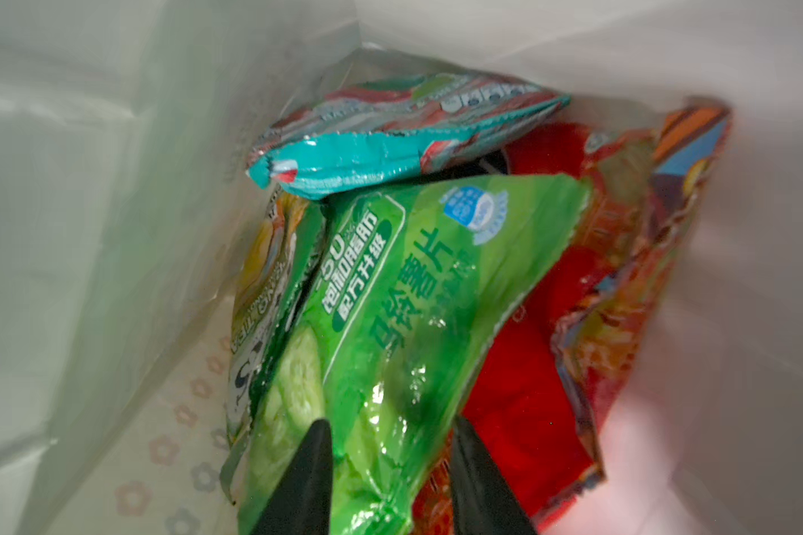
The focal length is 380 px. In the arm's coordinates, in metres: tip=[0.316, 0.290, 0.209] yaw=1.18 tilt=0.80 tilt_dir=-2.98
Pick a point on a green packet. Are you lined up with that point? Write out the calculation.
Green packet: pixel (419, 335)
Where the gripper would land if lowered straight down: (380, 439)
Error right in the picture: about 0.008 m
Error up in the picture: about 0.023 m
Picture right, in the arm's axes = (cos(yaw), sin(yaw)) = (cos(1.18), sin(1.18)) = (0.381, 0.925)
Picture up, in the arm's axes = (-sin(yaw), cos(yaw)) = (-0.925, 0.381)
Move = error right * picture right + error up * picture up = 0.008 * (0.381, 0.925) + 0.023 * (-0.925, 0.381) = (-0.018, 0.016) m
Target = tip + move = (0.316, 0.290) + (-0.018, 0.016) = (0.298, 0.306) m
Length of the move = sqrt((-0.018)^2 + 0.016^2) = 0.024 m
Lined up (within 0.02 m)? 0.024 >= 0.02, so no
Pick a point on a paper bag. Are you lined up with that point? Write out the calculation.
Paper bag: pixel (8, 128)
Where the gripper would land if lowered straight down: (380, 439)
Error right in the picture: about -0.031 m
Error up in the picture: about 0.057 m
Picture right, in the arm's axes = (cos(yaw), sin(yaw)) = (cos(1.18), sin(1.18)) = (0.381, 0.925)
Picture up, in the arm's axes = (-sin(yaw), cos(yaw)) = (-0.925, 0.381)
Move = error right * picture right + error up * picture up = -0.031 * (0.381, 0.925) + 0.057 * (-0.925, 0.381) = (-0.065, -0.007) m
Target = tip + move = (0.316, 0.290) + (-0.065, -0.007) = (0.251, 0.283) m
Length of the move = sqrt((-0.065)^2 + (-0.007)^2) = 0.065 m
Lined up (within 0.02 m)? 0.065 >= 0.02, so no
